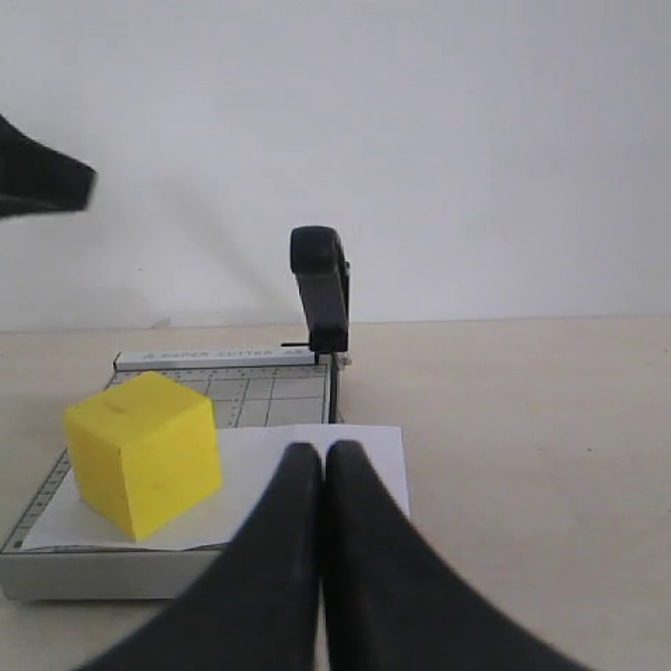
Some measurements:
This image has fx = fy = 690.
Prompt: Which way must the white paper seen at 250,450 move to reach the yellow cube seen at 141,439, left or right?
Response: left

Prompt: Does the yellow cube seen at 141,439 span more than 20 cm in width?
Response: no

